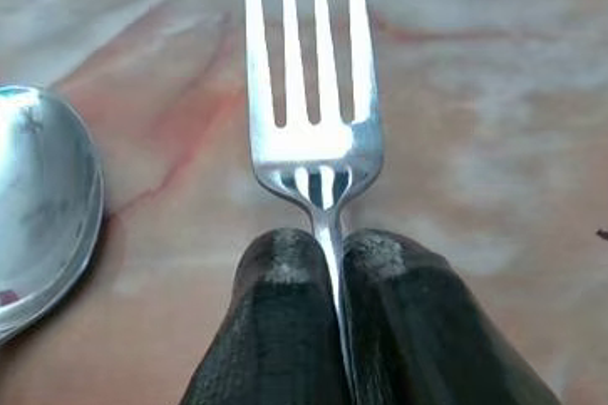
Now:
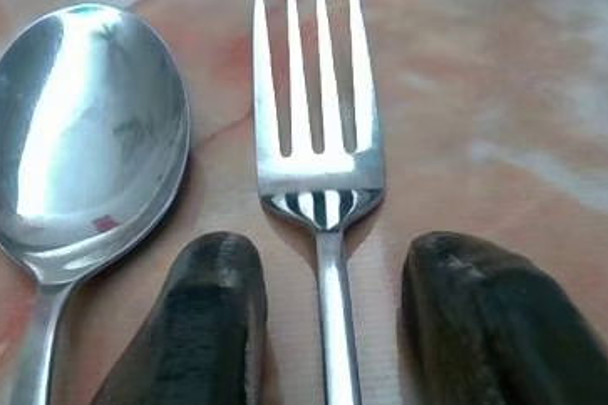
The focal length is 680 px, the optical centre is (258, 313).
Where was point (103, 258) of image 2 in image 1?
[18, 323]
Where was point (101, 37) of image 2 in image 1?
[21, 118]
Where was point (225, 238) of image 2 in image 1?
moved
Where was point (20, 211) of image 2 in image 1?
out of view
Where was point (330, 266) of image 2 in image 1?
moved
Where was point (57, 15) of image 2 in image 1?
out of view
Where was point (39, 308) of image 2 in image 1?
out of view
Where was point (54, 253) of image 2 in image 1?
out of view
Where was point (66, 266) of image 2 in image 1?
out of view
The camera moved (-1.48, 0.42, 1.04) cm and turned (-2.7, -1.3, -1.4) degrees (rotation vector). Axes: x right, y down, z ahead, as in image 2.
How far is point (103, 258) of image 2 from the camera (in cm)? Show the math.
Match in image 1: (18, 323)
Lens distortion: small
With the camera's turn undone = (18, 323) rotated by (2.7, 1.3, 1.4) degrees = (35, 285)
Disparity in x = 35 − 103 = -68 px
Pixels from centre = 35 − 258 = -223 px
Depth = (focal length × move right − pixels from centre × move ahead) / disparity = (680 × (-1.48) − (-223) × 1.04) / (-68) = (-1006.4 − (-231.92)) / (-68) = -774.48 / (-68) = 11.4 cm
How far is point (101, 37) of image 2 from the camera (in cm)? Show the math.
Match in image 1: (21, 118)
Lens distortion: small
With the camera's turn undone = (21, 118) rotated by (2.7, 1.3, 1.4) degrees = (40, 79)
Disparity in x = 40 − 101 = -61 px
Pixels from centre = 40 − 258 = -218 px
Depth = (focal length × move right − pixels from centre × move ahead) / disparity = (680 × (-1.48) − (-218) × 1.04) / (-61) = (-1006.4 − (-226.72)) / (-61) = -779.68 / (-61) = 12.8 cm
